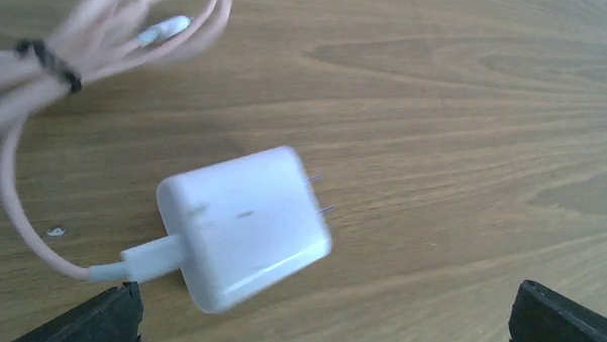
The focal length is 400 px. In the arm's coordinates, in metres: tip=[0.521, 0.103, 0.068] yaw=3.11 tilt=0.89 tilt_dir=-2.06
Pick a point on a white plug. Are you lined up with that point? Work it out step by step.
White plug: pixel (243, 219)
Going straight down, the gripper lands at: (251, 307)
Error right in the picture ≈ -0.013 m
Error up in the picture ≈ 0.026 m
Picture right, in the arm's axes = (cos(yaw), sin(yaw)) = (cos(3.11), sin(3.11)) = (-1.000, 0.032)
Picture up, in the arm's axes = (-sin(yaw), cos(yaw)) = (-0.032, -1.000)
Move = error right × picture right + error up × picture up = -0.013 × (-1.000, 0.032) + 0.026 × (-0.032, -1.000) = (0.012, -0.026) m
New position = tip + move = (0.521, 0.103) + (0.012, -0.026) = (0.533, 0.077) m
Length of the move = √(0.012² + (-0.026)²) = 0.029 m
Lined up (within 0.02 m)? 0.029 ≥ 0.02, so no
